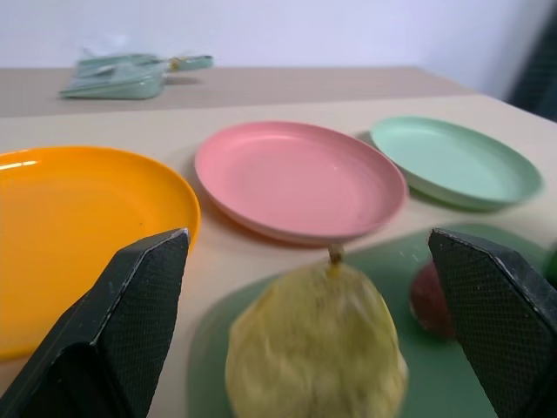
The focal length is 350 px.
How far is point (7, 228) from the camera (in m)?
0.229
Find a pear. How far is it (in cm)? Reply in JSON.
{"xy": [315, 344], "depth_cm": 11.3}
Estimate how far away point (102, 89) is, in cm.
43.6
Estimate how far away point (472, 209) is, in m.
0.339
